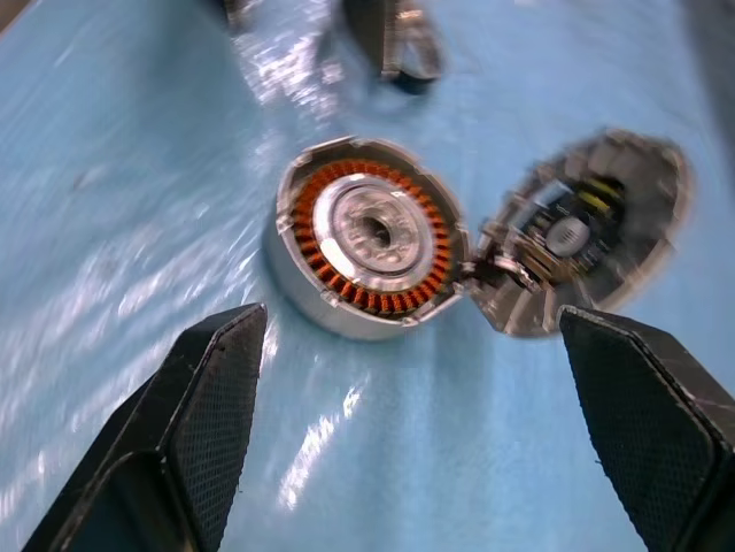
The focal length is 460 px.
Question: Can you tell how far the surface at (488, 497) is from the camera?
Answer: 0.204 meters

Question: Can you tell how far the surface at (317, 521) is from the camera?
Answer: 0.173 meters

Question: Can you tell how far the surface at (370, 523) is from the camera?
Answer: 0.180 meters

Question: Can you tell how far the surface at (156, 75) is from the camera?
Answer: 0.219 meters

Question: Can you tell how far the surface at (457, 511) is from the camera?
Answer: 0.196 meters

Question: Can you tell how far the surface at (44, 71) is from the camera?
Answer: 0.195 meters

